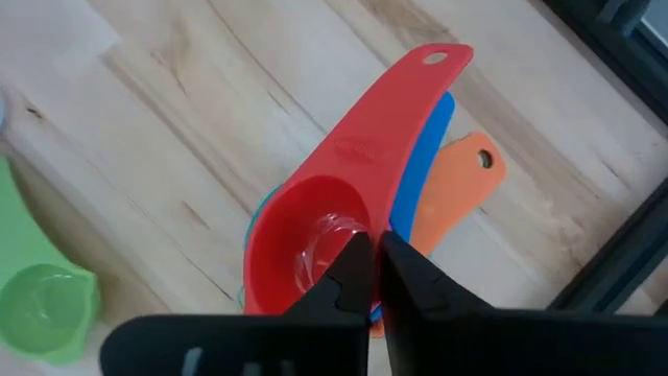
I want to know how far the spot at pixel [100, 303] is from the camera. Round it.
Around 21 cm.
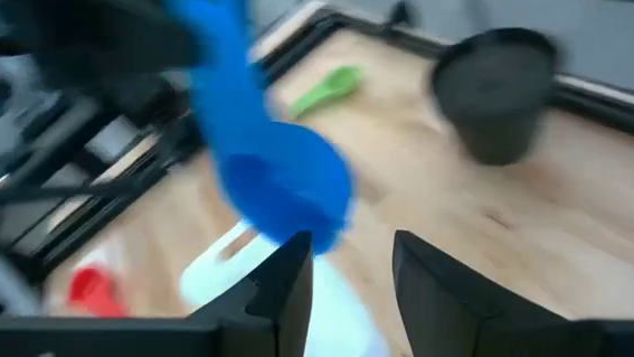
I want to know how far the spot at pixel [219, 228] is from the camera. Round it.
Around 52 cm.
